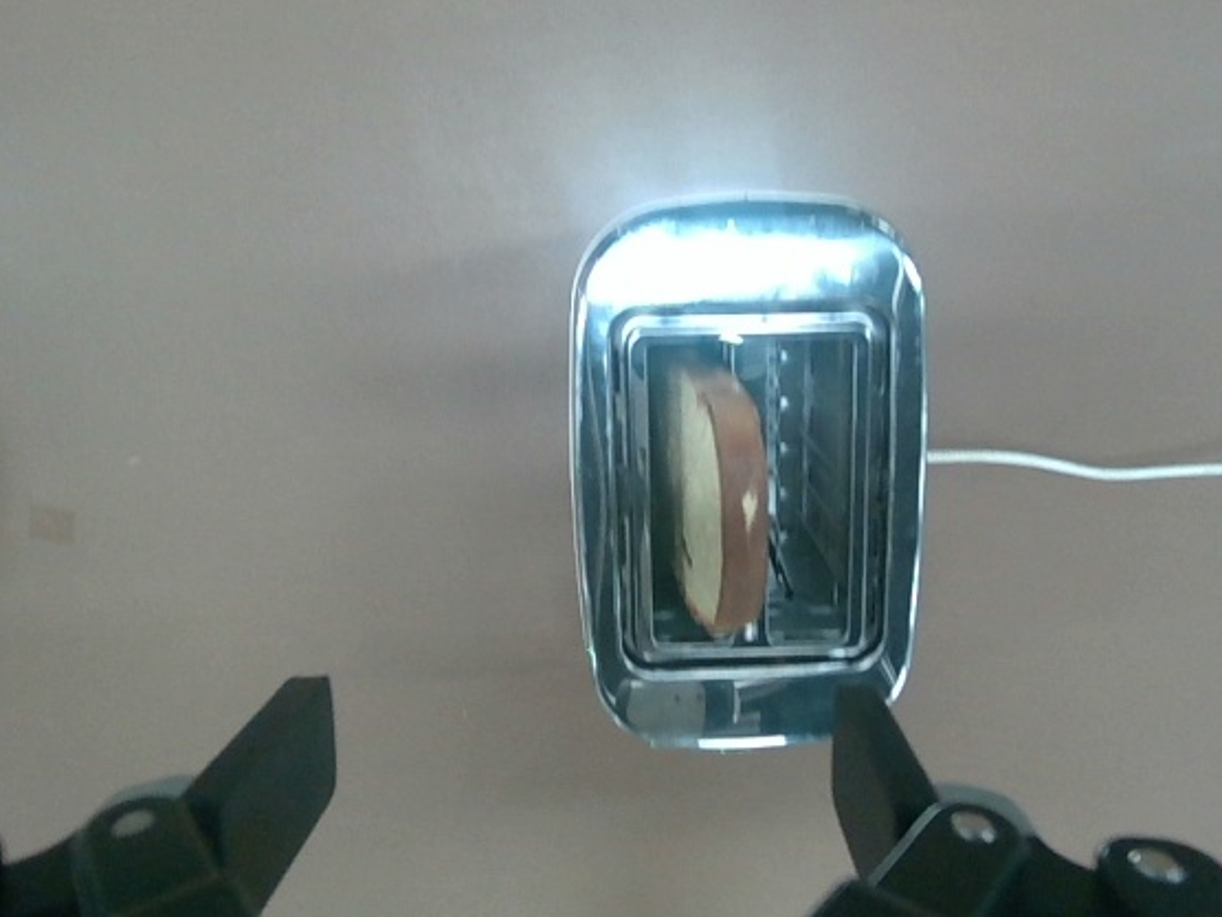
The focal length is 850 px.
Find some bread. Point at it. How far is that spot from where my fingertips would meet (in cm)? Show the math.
Where the fingertips would meet: pixel (593, 702), depth: about 16.4 cm
Bread: pixel (715, 449), depth: about 32.2 cm
Ahead = object depth - fingertip depth = 32.2 - 16.4 = 15.8 cm
Right of the fingertips: about 3.6 cm
Down from the fingertips: about -3.8 cm
Total distance = sqrt(ahead^2 + right^2 + down^2) = sqrt(15.8^2 + 3.6^2 + (-3.8)^2) = 16.6 cm
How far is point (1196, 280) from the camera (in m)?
0.54
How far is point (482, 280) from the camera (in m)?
0.53
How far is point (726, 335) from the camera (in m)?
0.36
